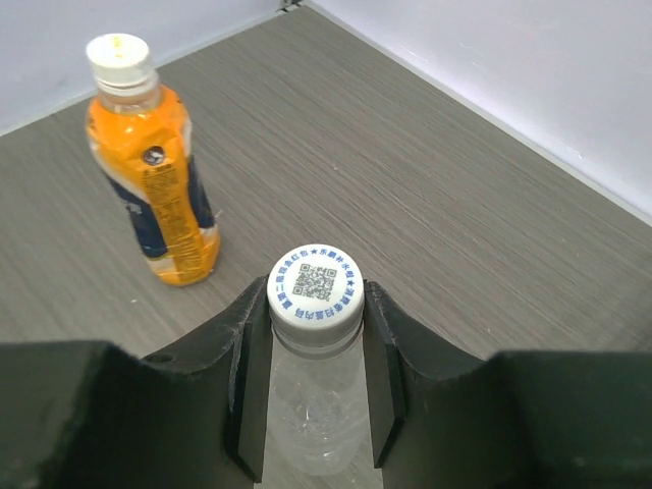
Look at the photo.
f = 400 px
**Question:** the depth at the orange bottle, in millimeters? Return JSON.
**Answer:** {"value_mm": 221}

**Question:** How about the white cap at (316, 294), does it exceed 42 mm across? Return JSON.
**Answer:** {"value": false}

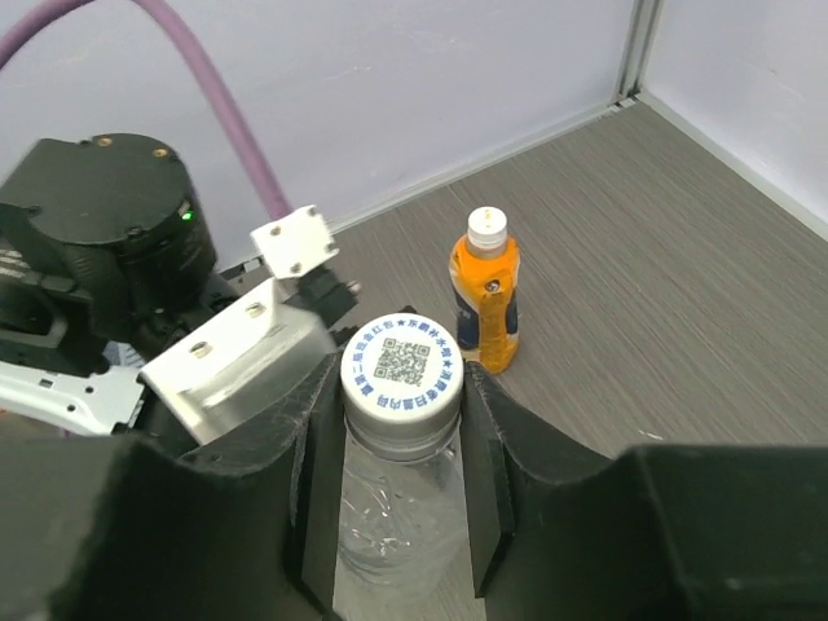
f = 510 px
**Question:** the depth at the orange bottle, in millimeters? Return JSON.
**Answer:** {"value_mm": 407}

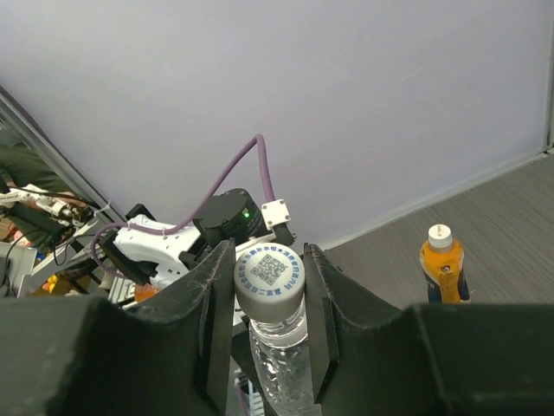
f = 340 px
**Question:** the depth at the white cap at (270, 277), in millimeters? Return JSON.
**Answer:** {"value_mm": 119}

